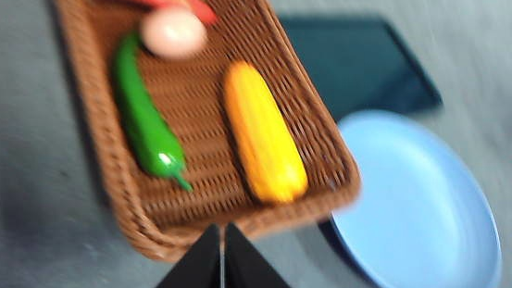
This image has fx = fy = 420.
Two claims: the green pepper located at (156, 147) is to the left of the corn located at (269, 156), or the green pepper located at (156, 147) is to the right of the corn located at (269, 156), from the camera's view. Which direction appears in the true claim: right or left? left
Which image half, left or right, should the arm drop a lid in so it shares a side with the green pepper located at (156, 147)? left
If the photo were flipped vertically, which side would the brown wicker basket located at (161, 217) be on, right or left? left
